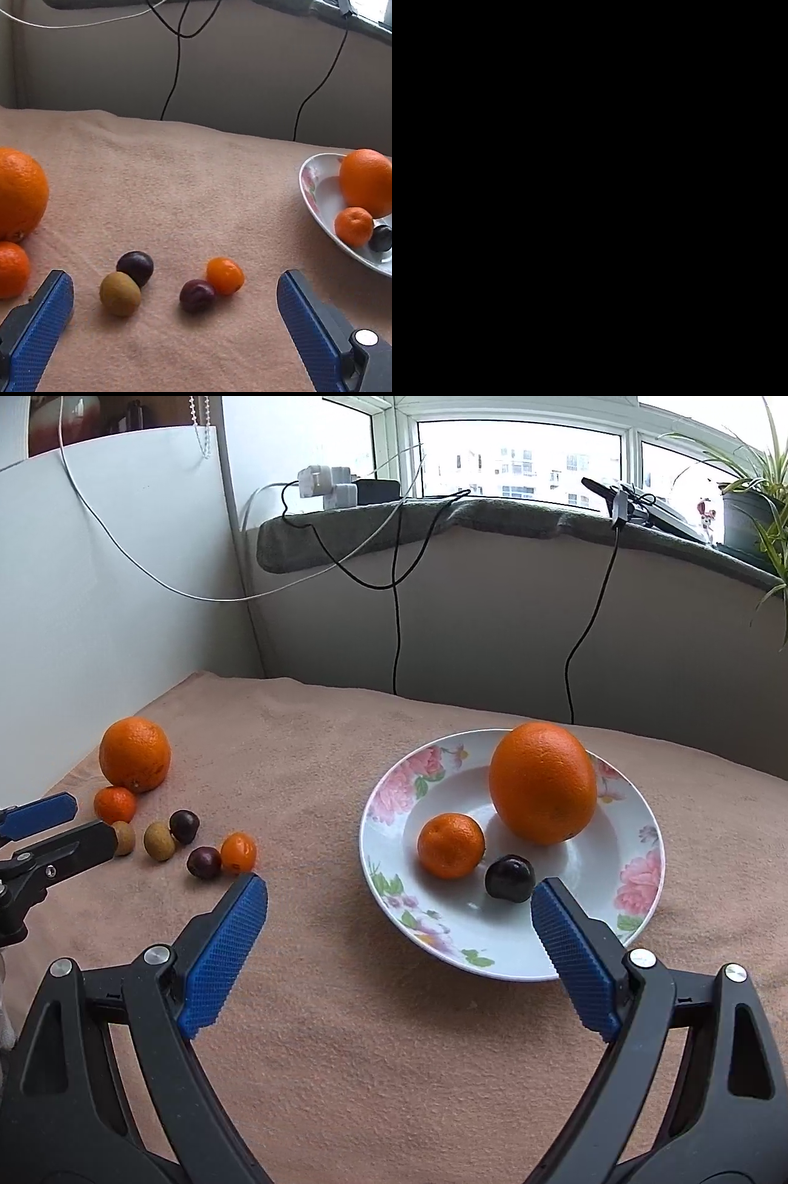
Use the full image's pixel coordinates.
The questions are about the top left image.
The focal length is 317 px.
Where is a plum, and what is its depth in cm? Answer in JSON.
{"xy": [197, 295], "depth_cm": 19.0}
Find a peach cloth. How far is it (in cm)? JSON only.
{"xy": [182, 388], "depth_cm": 15.4}
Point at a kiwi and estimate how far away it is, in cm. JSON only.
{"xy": [120, 294], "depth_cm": 17.8}
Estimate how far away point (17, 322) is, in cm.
7.8
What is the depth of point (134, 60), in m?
0.46
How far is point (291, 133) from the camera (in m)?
0.55
